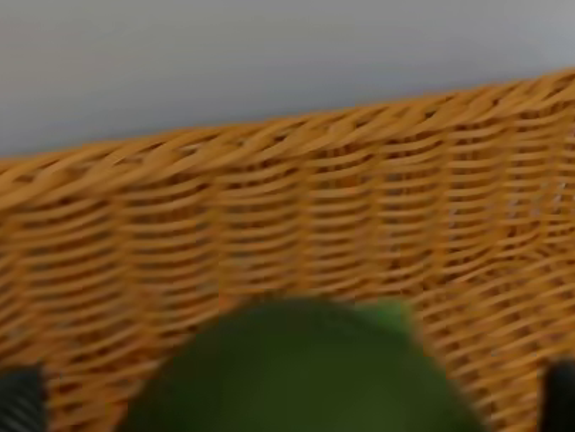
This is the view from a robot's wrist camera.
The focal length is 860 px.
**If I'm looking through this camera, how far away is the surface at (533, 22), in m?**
0.347 metres

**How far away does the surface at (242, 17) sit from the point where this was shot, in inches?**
11.3 inches

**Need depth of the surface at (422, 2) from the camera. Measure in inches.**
12.4 inches

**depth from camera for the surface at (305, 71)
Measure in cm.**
32.1 centimetres

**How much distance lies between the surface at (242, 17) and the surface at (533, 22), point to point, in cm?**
12.9 centimetres

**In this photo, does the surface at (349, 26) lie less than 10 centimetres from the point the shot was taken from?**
no

